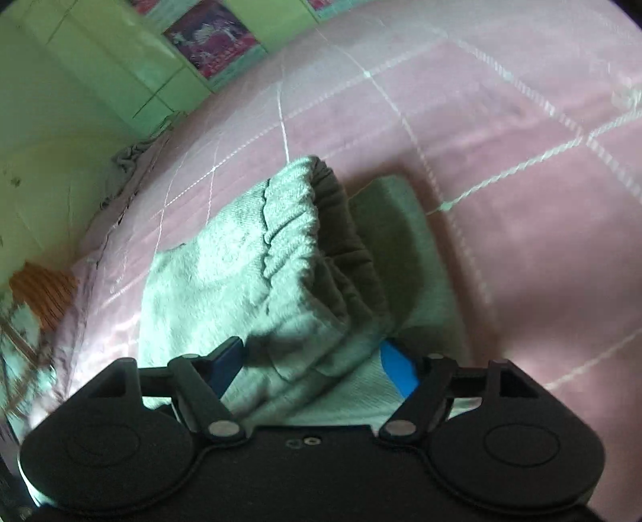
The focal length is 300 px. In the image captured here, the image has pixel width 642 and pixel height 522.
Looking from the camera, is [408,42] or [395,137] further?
[408,42]

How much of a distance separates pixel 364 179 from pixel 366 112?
0.125 m

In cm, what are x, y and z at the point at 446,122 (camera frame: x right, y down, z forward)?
(12.8, -15.2, 24.7)

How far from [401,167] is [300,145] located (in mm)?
169

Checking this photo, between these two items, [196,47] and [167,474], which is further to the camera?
[196,47]

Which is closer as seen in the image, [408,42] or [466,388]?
[466,388]

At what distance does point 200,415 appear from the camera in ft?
0.199

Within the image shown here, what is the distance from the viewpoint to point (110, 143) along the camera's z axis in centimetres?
131.6

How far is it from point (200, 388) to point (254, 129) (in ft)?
1.689

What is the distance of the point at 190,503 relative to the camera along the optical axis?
0.035 m

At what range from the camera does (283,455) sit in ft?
0.164

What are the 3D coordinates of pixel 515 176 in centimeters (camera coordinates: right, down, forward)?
(15.3, -7.7, 18.3)

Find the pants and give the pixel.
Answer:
[225,289]

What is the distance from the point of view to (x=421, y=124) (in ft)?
0.865

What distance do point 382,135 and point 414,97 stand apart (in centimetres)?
7.4

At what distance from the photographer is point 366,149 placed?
28.8 cm

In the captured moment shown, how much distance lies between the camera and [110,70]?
1.172 metres

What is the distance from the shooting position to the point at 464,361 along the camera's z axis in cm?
12.8
